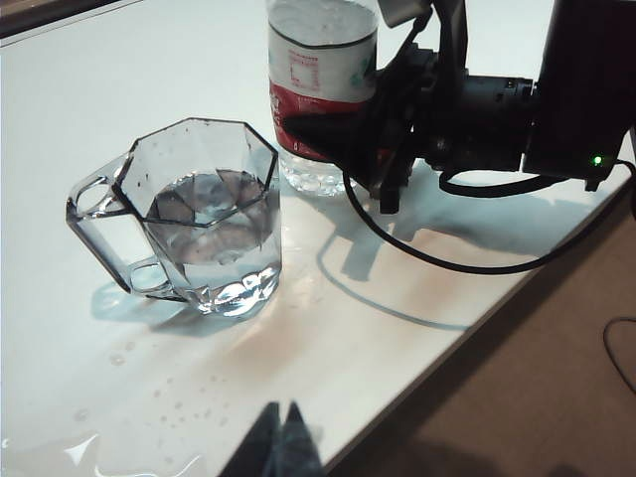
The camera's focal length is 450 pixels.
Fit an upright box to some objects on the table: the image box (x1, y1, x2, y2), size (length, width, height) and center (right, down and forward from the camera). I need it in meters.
clear glass mug: [67, 118, 281, 316], [0.131, 0.073, 0.102], [-0.086, -0.005, 0.272] m

